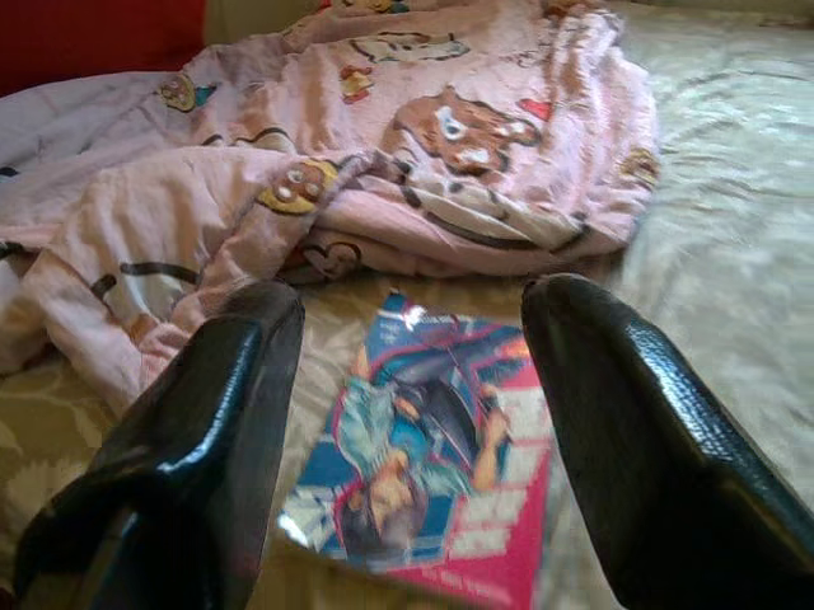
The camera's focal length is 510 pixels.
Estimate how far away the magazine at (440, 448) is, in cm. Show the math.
Real size ~ 13.2 cm
Opposite edges: (329, 415), (546, 480)
Apparent size = sqrt((546 - 329)**2 + (480 - 415)**2) = 227 px
Distance from the camera = focal length * real size / apparent size = 510 * 13.2 / 227 = 29.7 cm
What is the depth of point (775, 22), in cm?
97.5
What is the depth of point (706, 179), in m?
0.556
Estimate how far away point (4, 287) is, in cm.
34.7
